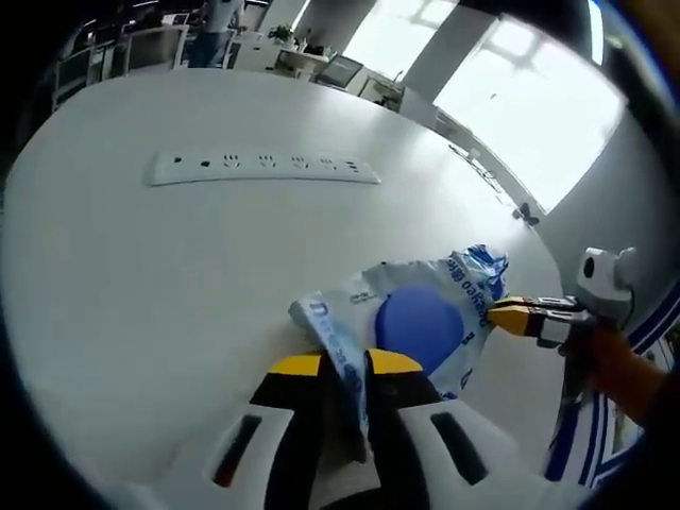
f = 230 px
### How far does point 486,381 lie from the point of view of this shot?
It's 180 mm away.

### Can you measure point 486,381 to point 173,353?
Close to 281 mm.

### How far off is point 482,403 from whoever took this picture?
Approximately 160 mm.

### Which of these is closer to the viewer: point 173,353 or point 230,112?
The closer one is point 173,353.

